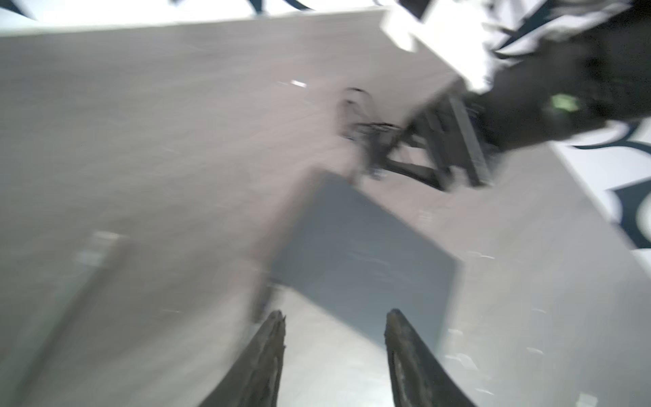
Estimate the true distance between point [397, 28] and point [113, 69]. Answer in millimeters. Straight line: 266 millimeters.
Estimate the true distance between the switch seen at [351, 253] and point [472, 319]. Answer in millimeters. Straight line: 153 millimeters.
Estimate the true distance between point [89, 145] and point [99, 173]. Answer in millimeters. Straight line: 27 millimeters.
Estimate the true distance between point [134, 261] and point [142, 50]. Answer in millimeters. Straight line: 204 millimeters.
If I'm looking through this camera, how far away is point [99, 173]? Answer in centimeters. Maybe 18 centimeters.
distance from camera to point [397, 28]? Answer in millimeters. It's about 176 millimeters away.
